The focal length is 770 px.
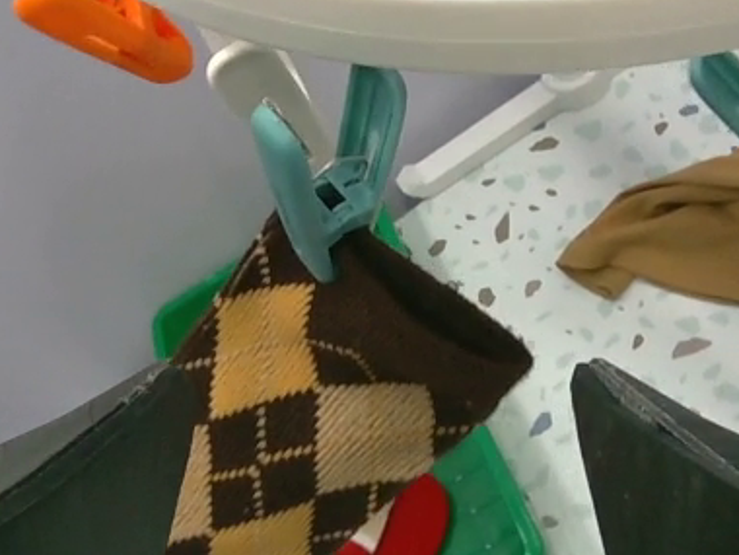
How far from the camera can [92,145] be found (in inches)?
23.69

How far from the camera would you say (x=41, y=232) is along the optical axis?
0.630 m

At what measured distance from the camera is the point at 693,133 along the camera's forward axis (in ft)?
2.023

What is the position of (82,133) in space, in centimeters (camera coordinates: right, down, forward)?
(-22.1, -11.1, 59.3)

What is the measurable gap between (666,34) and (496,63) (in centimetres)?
2.6

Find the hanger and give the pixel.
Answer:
[489, 20]

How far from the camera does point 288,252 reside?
0.189 m

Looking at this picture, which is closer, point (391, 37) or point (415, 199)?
point (391, 37)

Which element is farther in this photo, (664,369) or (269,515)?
(664,369)

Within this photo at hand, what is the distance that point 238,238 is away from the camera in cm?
71.3

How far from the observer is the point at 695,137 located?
2.015ft

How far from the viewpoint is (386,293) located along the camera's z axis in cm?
18.7

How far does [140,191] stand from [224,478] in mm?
476

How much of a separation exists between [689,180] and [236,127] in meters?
0.362

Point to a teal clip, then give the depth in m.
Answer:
[331, 172], 0.167 m

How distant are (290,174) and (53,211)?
527 millimetres

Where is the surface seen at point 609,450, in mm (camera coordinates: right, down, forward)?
(39, 28, 124)

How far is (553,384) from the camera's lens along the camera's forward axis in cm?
56.2

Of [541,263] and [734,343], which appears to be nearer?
[734,343]
